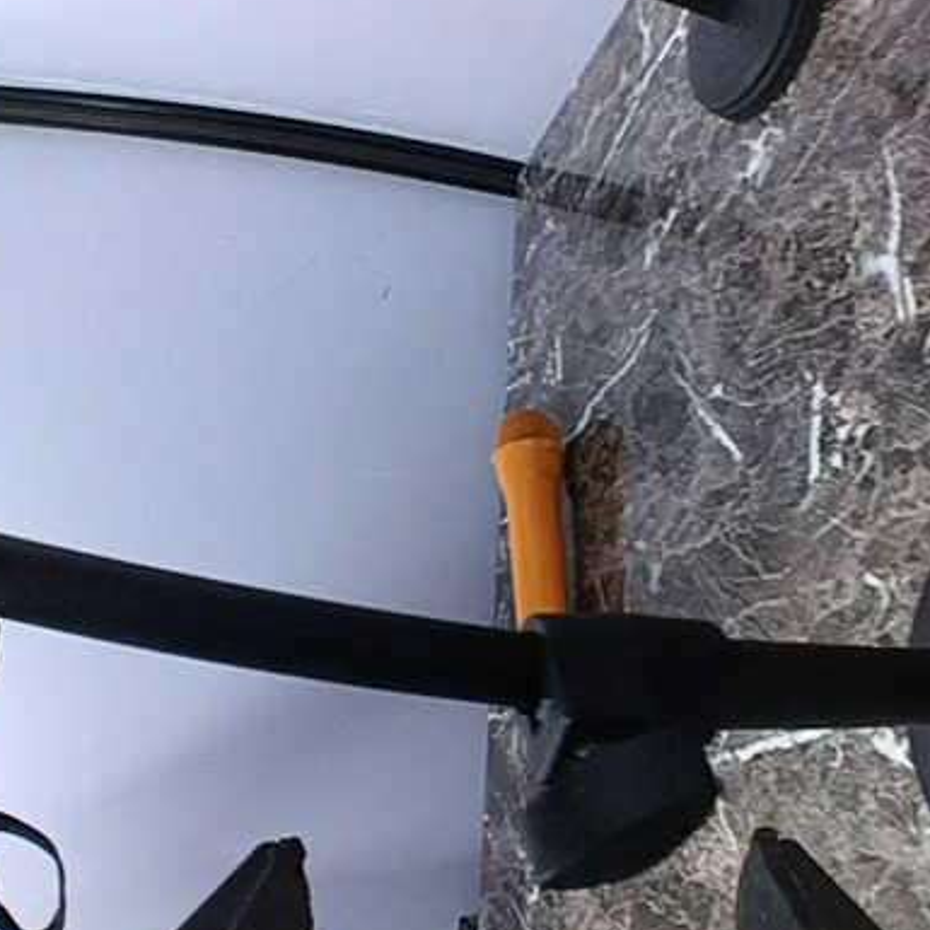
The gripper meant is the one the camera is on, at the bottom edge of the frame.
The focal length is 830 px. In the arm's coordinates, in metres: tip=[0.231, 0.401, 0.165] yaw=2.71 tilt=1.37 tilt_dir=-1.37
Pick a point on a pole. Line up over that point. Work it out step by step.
Pole: pixel (257, 629)
Where the gripper would land: (590, 883)
Offset right in the image ≈ -0.012 m
Offset up in the image ≈ 0.033 m
Image right, in the arm's axes = (cos(yaw), sin(yaw)) = (cos(2.71), sin(2.71)) = (-0.908, 0.418)
Image up, in the arm's axes = (-sin(yaw), cos(yaw)) = (-0.418, -0.908)
Move = offset right × image right + offset up × image up = -0.012 × (-0.908, 0.418) + 0.033 × (-0.418, -0.908) = (-0.003, -0.035) m
Goal = tip + move = (0.231, 0.401) + (-0.003, -0.035) = (0.228, 0.366) m
Distance to move = √((-0.003)² + (-0.035)²) = 0.035 m
Lined up to begin with (within 0.02 m)? 0.035 ≥ 0.02, so no
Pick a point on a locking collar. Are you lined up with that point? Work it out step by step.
Locking collar: pixel (619, 670)
Where the gripper would land: (590, 883)
Offset right in the image ≈ -0.005 m (measured in the arm's xy plane; from this camera angle, the point appears right of the landing spot)
Offset up in the image ≈ 0.031 m
Image right, in the arm's axes = (cos(yaw), sin(yaw)) = (cos(2.71), sin(2.71)) = (-0.908, 0.418)
Image up, in the arm's axes = (-sin(yaw), cos(yaw)) = (-0.418, -0.908)
Move = offset right × image right + offset up × image up = -0.005 × (-0.908, 0.418) + 0.031 × (-0.418, -0.908) = (-0.008, -0.030) m
Goal = tip + move = (0.231, 0.401) + (-0.008, -0.030) = (0.223, 0.371) m
Distance to move = √((-0.008)² + (-0.030)²) = 0.031 m
Lined up (within 0.02 m)? 0.031 ≥ 0.02, so no
